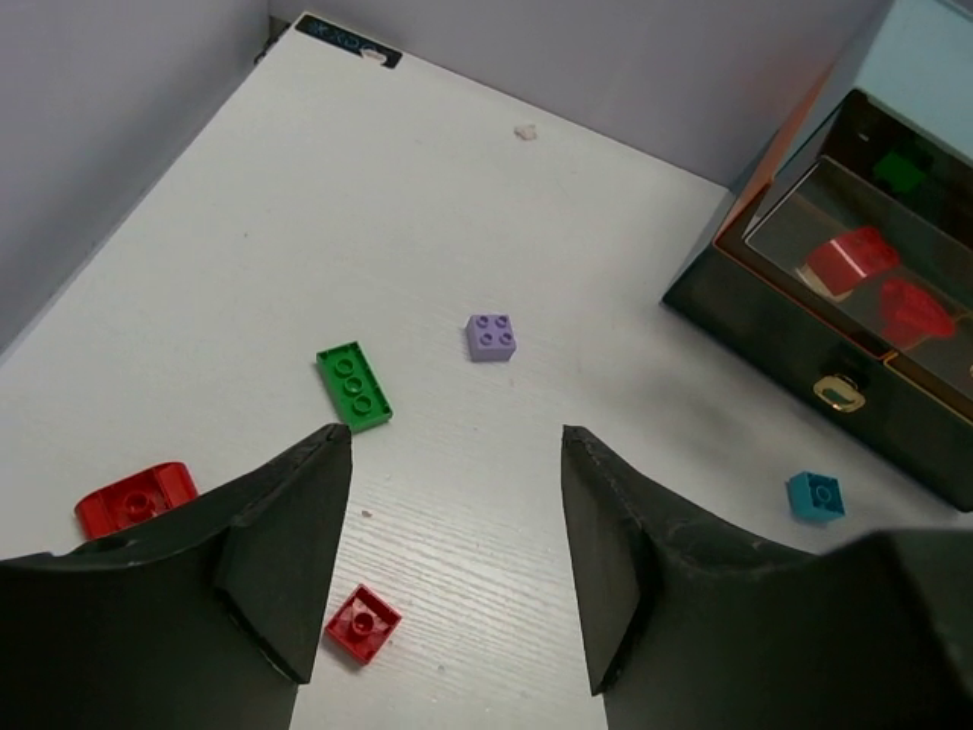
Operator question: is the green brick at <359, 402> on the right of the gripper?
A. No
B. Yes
A
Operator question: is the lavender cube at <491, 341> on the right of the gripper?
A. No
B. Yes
B
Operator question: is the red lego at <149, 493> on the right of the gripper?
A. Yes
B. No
B
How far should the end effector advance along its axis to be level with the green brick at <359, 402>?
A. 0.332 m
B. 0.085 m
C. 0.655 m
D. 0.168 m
D
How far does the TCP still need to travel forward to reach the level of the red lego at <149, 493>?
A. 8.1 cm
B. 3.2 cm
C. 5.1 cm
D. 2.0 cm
A
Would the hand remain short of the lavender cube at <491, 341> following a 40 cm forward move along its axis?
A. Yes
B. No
B
